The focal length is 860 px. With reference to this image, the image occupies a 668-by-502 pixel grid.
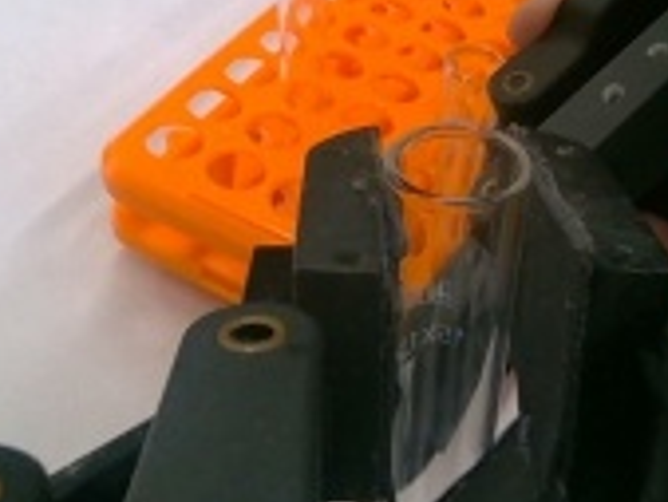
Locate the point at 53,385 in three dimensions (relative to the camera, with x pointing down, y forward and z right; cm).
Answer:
(3.9, 25.6, -8.2)

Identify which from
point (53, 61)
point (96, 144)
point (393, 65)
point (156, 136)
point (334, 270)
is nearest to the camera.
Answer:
point (334, 270)

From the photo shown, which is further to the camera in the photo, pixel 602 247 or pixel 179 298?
pixel 179 298

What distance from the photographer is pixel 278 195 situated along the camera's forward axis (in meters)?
0.254

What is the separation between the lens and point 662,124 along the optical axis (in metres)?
0.128

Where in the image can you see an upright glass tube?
(452, 310)

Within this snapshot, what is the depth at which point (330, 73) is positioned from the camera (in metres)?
0.297

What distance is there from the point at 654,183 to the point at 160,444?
0.099 metres

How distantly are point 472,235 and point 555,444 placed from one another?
0.071ft

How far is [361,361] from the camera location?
0.081 metres

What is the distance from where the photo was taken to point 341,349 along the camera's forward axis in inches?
3.18

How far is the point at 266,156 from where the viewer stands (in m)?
0.263

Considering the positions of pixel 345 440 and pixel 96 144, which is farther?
pixel 96 144

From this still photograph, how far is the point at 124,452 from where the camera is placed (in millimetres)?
76

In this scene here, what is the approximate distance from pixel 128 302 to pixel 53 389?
0.122ft

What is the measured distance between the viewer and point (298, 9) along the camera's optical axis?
0.263 meters

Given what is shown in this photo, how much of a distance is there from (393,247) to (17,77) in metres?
0.305

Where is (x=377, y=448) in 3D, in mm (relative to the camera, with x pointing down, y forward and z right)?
(19, 85, 4)
